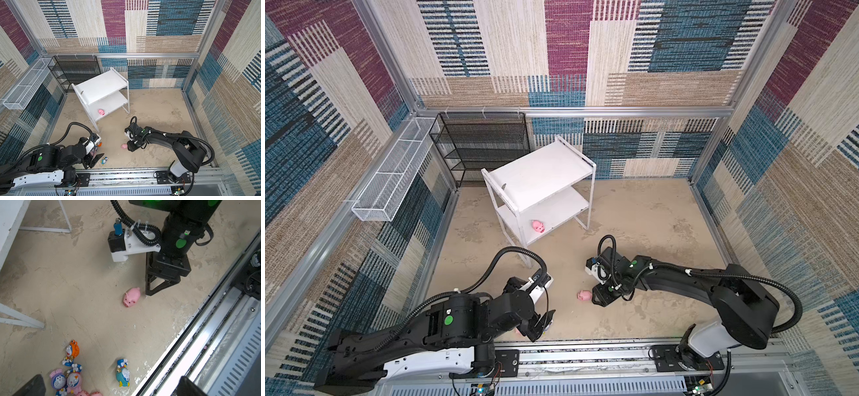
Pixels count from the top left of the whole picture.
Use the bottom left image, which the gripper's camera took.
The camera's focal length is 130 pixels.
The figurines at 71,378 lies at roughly 27.0cm from the camera.
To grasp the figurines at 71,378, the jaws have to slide left.
